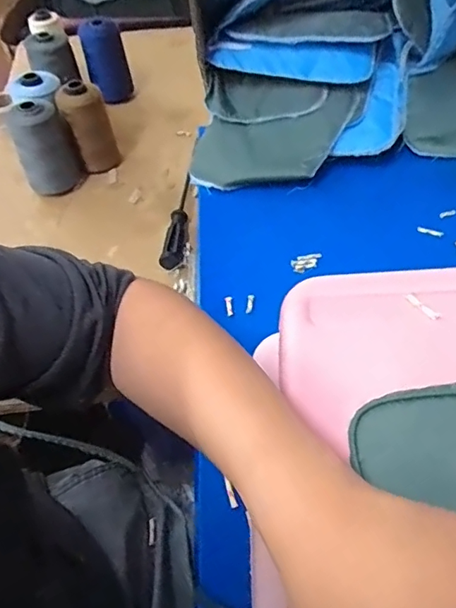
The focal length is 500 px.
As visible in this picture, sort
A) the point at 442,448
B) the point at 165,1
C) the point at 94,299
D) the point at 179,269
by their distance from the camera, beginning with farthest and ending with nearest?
the point at 165,1
the point at 179,269
the point at 94,299
the point at 442,448

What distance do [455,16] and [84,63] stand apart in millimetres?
551

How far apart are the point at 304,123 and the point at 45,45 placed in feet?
1.33

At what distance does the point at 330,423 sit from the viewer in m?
0.31

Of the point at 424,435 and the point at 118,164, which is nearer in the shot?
the point at 424,435

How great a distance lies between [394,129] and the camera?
0.65m

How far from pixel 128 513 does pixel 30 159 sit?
0.45 m

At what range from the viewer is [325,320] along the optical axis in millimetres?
351

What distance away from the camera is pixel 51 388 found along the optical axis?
1.096 ft

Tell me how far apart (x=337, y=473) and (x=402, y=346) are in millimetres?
138

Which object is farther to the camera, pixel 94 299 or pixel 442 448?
pixel 94 299

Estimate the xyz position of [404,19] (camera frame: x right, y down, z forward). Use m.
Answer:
(0.237, -0.380, 0.662)

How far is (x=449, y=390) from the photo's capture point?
303 millimetres

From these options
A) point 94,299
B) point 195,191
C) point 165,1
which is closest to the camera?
point 94,299

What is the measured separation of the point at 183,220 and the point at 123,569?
1.322ft

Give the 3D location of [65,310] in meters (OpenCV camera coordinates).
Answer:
(-0.101, 0.004, 0.318)

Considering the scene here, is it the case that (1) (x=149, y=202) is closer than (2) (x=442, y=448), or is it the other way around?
(2) (x=442, y=448)

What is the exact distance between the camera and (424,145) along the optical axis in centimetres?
66.2

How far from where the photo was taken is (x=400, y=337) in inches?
13.38

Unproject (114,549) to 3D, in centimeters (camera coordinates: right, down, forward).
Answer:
(-10.8, 23.6, 48.1)

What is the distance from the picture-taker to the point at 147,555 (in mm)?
483

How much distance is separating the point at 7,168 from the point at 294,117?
0.41 m

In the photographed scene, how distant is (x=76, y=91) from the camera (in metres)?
0.67
